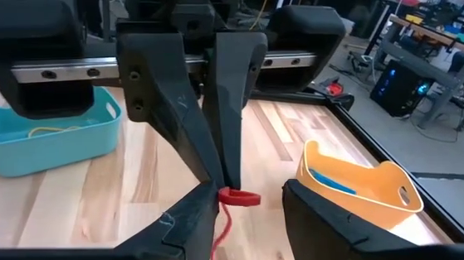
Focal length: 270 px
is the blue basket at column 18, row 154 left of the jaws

Yes.

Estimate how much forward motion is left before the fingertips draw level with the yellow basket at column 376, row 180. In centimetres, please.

27.3cm from the fingertips.

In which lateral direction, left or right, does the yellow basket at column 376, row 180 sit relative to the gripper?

It's right for the yellow basket at column 376, row 180.

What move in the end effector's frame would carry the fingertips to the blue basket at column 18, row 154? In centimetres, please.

It's 23.3cm left, 5.1cm down and 16.5cm forward in the gripper's frame.

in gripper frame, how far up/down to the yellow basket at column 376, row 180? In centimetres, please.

Shift 13.8cm down.

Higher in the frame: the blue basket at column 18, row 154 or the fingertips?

The blue basket at column 18, row 154 is higher in the frame.

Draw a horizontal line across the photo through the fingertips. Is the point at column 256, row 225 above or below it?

In the photo, the point at column 256, row 225 is below the fingertips.

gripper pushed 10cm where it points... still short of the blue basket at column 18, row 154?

Yes.

